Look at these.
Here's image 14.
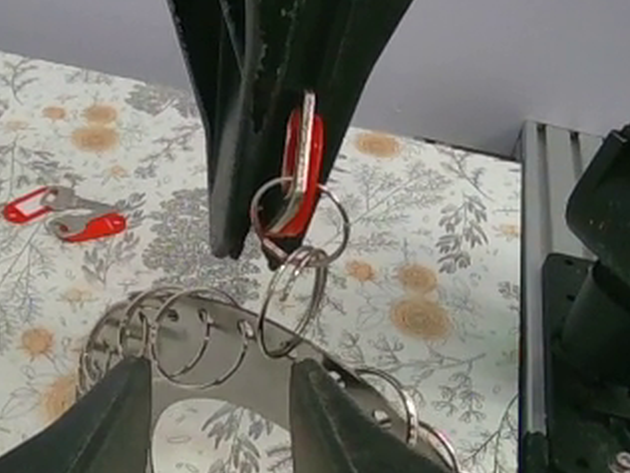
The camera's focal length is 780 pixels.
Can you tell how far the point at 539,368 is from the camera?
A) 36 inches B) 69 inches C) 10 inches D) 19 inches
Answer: D
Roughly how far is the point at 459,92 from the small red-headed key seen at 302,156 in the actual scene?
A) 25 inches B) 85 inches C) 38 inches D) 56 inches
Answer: A
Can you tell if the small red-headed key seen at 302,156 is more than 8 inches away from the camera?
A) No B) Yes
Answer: A
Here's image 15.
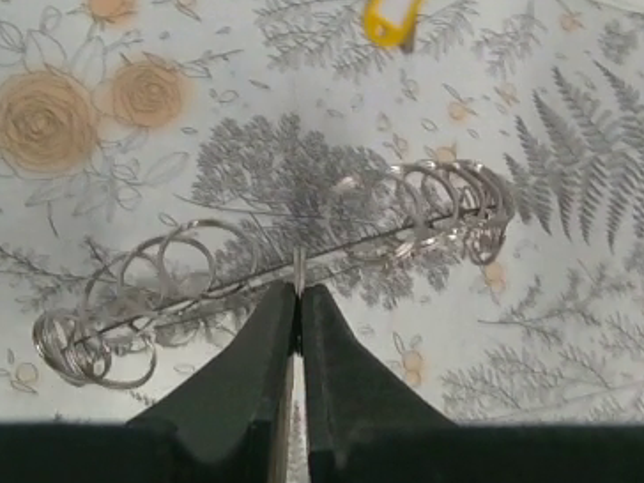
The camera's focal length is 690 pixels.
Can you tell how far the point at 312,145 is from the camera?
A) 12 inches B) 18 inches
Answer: A
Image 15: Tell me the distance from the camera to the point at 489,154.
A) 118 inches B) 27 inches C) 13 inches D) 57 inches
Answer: C
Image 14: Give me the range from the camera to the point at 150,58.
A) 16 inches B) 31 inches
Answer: B
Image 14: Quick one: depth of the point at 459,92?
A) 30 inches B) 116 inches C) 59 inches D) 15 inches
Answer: A
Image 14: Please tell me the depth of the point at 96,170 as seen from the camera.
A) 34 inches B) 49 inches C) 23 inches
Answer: C
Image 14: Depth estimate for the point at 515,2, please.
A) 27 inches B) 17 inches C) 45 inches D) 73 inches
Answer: A
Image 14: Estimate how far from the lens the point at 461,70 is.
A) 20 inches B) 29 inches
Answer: B
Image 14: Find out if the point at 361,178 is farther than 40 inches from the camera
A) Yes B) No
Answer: B
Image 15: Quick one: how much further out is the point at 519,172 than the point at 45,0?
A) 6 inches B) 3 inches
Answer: B
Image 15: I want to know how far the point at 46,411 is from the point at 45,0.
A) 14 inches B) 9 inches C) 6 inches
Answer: C
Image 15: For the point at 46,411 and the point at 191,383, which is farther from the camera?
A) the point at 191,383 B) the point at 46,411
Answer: B
